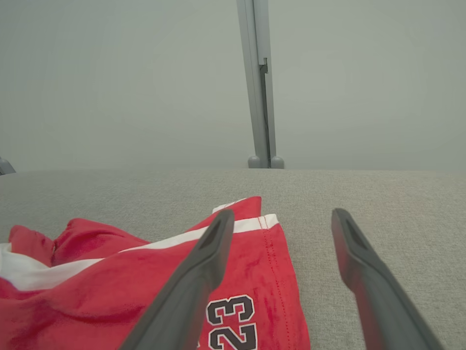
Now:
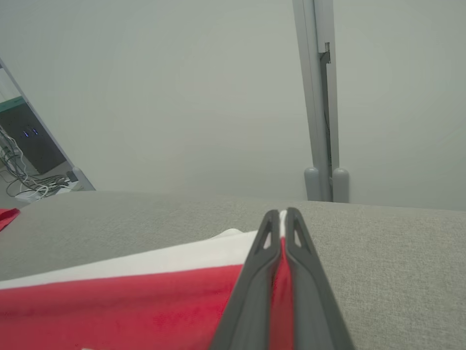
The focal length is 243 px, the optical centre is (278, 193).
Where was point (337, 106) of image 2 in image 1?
[273, 107]
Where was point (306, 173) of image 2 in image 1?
[249, 160]
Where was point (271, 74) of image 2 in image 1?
[221, 78]
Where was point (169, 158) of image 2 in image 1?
[117, 149]
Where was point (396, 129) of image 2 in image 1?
[316, 126]
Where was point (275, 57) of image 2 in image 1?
[224, 65]
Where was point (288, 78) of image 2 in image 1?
[235, 82]
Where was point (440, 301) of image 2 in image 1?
[331, 200]
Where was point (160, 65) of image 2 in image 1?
[117, 61]
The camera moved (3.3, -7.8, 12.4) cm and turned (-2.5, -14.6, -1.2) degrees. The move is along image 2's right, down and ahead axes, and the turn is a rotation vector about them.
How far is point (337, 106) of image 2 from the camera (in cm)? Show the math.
In image 1: (273, 107)
Lens distortion: small
With the camera's turn undone = (273, 107) rotated by (2.5, 14.6, 1.2) degrees = (338, 93)
Disparity in y = 93 - 106 = -13 px
Pixels from centre = 93 - 193 = -100 px
Depth = (focal length · move down - pixels from centre · move ahead) / disparity = (243 · (-7.8) - (-100) · 12.4) / (-13) = (-1895.4 - (-1240)) / (-13) = -655.4 / (-13) = 50.4 cm
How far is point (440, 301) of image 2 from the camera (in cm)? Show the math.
In image 1: (331, 200)
Lens distortion: small
With the camera's turn undone = (331, 200) rotated by (2.5, 14.6, 1.2) degrees = (401, 191)
Disparity in y = 191 - 301 = -110 px
Pixels from centre = 191 - 193 = -2 px
Depth = (focal length · move down - pixels from centre · move ahead) / disparity = (243 · (-7.8) - (-2) · 12.4) / (-110) = (-1895.4 - (-24.8)) / (-110) = -1870.6 / (-110) = 17.0 cm
